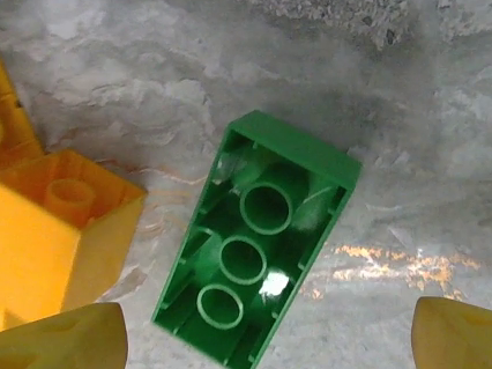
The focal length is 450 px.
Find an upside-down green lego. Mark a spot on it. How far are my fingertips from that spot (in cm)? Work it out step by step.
Where the fingertips would meet: pixel (270, 323), depth ≈ 9.3 cm
Upside-down green lego: pixel (258, 238), depth ≈ 11.1 cm
Forward = object depth − fingertip depth = 11.1 − 9.3 = 1.8 cm
Right of the fingertips ≈ -0.3 cm
Down from the fingertips ≈ -1.4 cm
Total distance = √(forward² + right² + down²) = √(1.8² + (-0.3)² + (-1.4)²) = 2.3 cm
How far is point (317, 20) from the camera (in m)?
0.11
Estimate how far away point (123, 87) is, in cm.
13.5
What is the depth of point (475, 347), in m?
0.07
